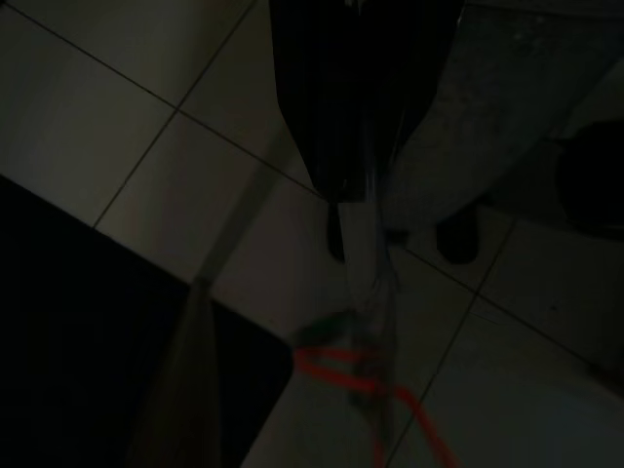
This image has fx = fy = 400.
Depth of the tiled floor at column 118, row 128 from the viewer? Use a full sentence.
The range from the camera to the tiled floor at column 118, row 128 is 68.1 centimeters.
